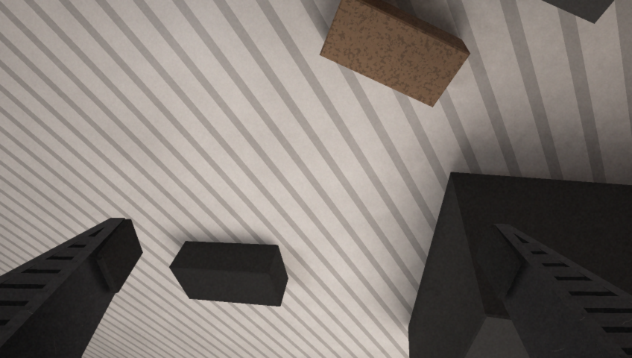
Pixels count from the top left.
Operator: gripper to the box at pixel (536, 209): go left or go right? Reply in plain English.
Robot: In this image, the box at pixel (536, 209) sits on the gripper's right.
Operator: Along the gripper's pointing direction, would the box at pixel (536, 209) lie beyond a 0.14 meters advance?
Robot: no
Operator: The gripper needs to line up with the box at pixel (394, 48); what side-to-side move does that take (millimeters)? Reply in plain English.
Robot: Measured sideways from the fingers, the position of the box at pixel (394, 48) is 37 millimeters right.
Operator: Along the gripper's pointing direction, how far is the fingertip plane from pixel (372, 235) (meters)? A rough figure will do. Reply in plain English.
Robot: The forward distance from the fingertips along the gripper's axis to pixel (372, 235) is 0.12 meters.
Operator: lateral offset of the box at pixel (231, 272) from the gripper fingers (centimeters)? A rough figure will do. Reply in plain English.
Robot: With respect to the gripper tips, the lateral displacement of the box at pixel (231, 272) is 7 centimeters left.
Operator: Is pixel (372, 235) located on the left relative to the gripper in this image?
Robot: no
